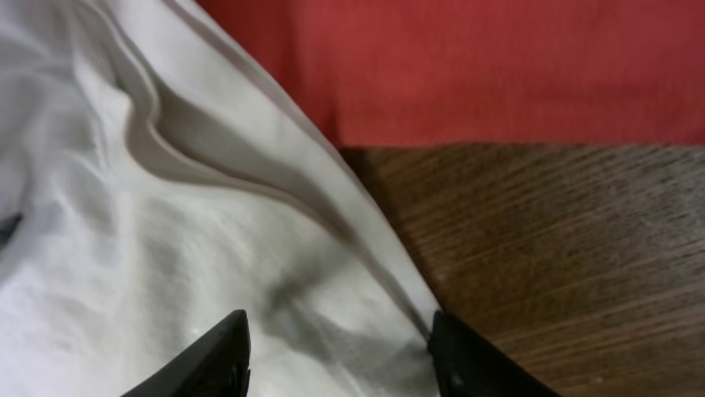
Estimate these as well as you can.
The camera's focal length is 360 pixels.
Input: Estimate depth: the surface at [429, 49].
Output: approximately 0.076 m
Input: I'd like the distance from the camera to the surface at [615, 132].
Output: approximately 0.075 m
Input: How far does the surface at [26, 214] lie from the point of view of this shot?
Output: approximately 0.109 m
Input: Work out how far the surface at [213, 31] is from the camera's viewpoint.
Output: approximately 0.084 m
Input: The surface at [205, 378] or the surface at [582, 294]: which one is farther away from the camera?
Output: the surface at [582, 294]
